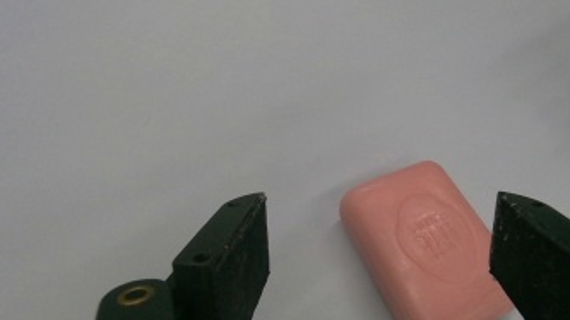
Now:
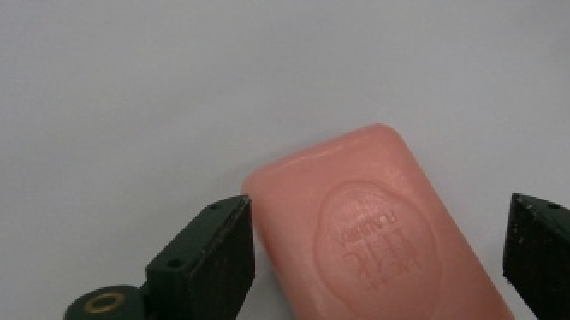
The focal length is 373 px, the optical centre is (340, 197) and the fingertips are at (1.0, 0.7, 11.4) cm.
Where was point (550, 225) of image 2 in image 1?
[531, 221]
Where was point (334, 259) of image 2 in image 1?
[409, 239]
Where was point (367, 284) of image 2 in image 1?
[431, 255]
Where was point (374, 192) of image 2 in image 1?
[430, 201]
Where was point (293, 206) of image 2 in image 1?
[380, 208]
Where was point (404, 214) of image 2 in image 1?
[450, 214]
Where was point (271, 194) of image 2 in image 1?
[364, 202]
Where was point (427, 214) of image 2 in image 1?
[464, 215]
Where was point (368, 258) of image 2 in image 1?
[430, 239]
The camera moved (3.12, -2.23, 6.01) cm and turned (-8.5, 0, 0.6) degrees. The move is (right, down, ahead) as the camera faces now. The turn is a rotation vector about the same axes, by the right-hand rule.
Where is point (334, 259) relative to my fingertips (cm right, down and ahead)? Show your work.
Same point in image 1: (409, 239)
Lens distortion: small
Without the rotation = (409, 239) rotated by (8.5, 0, -0.6) degrees = (409, 183)
Shift in y = 183 - 259 = -76 px
Pixels from centre = 183 - 197 = -14 px
Depth = (focal length * move down - pixels from centre * move ahead) / shift = (373 * (-2.23) - (-14) * 6.01) / (-76) = (-831.79 - (-84.14)) / (-76) = -747.65 / (-76) = 9.8 cm
Right of the camera = (x - centre x) * depth / focal length = (334 - 340) * 9.8 / 373 = -0.2 cm
Down from the camera = (y - centre y) * depth / focal length = (259 - 197) * 9.8 / 373 = 1.6 cm
From the fingertips = (right, down, depth) - fingertips = (-0.2, 1.6, 9.8) - (1.0, 0.7, 11.4) = (-1.2, 0.9, -1.6) cm
Would the fingertips close on that exact spot? yes
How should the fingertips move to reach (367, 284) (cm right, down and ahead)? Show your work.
Same point in image 1: (431, 255)
Lens distortion: small
Without the rotation = (431, 255) rotated by (8.5, 0, -0.6) degrees = (430, 198)
Shift in y = 198 - 284 = -86 px
Pixels from centre = 198 - 197 = 1 px
Depth = (focal length * move down - pixels from centre * move ahead) / shift = (373 * (-2.23) - 1 * 6.01) / (-86) = (-831.79 - 6.01) / (-86) = -837.8 / (-86) = 9.7 cm
Right of the camera = (x - centre x) * depth / focal length = (367 - 340) * 9.7 / 373 = 0.7 cm
Down from the camera = (y - centre y) * depth / focal length = (284 - 197) * 9.7 / 373 = 2.3 cm
From the fingertips = (right, down, depth) - fingertips = (0.7, 2.3, 9.7) - (1.0, 0.7, 11.4) = (-0.3, 1.6, -1.7) cm
Would the fingertips close on that exact spot? yes
